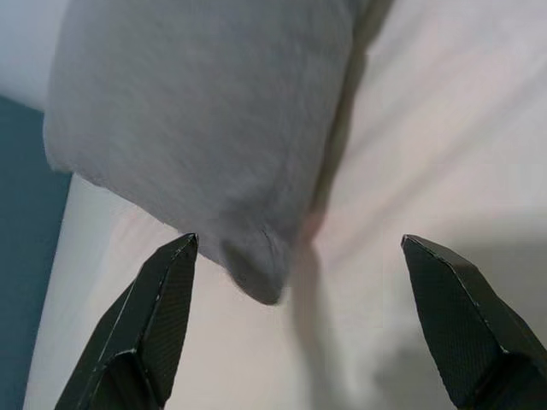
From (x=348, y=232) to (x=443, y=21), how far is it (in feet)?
0.382

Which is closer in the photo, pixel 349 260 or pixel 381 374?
pixel 381 374

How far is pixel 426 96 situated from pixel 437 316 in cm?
11.1

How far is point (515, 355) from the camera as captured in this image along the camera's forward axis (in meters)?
0.066

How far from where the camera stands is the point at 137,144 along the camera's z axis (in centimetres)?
15.8

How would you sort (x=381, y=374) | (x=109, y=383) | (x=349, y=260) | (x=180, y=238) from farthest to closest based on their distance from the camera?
(x=349, y=260)
(x=381, y=374)
(x=180, y=238)
(x=109, y=383)

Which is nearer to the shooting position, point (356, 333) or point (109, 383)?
point (109, 383)

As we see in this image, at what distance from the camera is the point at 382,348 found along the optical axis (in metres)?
0.133

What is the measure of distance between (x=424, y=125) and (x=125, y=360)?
14.8 centimetres

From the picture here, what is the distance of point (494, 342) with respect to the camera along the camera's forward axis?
0.068 meters

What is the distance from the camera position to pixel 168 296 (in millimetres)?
82

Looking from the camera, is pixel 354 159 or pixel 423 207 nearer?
pixel 423 207

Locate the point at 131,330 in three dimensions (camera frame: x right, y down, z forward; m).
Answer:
(-0.029, 0.026, 0.070)

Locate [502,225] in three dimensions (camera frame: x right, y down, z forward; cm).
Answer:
(8.0, 0.9, 12.0)

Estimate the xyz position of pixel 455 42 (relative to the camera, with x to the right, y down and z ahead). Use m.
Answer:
(0.086, -0.075, 0.163)

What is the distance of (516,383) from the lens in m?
0.067

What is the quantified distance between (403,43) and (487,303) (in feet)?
0.501

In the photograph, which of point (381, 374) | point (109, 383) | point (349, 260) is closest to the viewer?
point (109, 383)

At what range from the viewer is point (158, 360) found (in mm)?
73

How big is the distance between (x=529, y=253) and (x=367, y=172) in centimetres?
7.3

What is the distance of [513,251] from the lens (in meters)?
0.115

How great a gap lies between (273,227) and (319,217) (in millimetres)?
24

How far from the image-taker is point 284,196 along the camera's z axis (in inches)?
6.42
